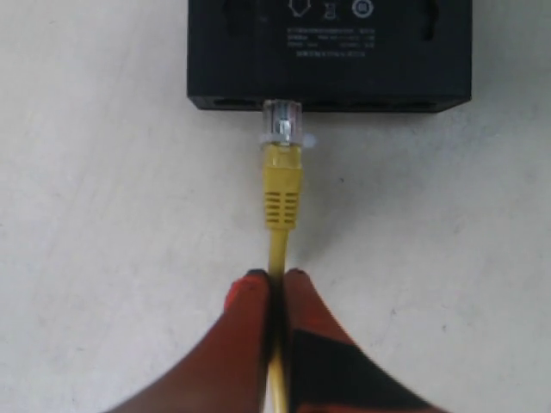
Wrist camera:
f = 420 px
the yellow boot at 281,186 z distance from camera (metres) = 0.116
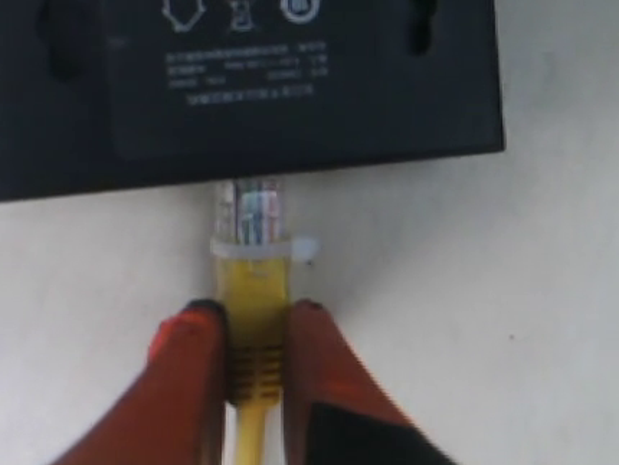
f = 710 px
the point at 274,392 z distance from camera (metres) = 0.121
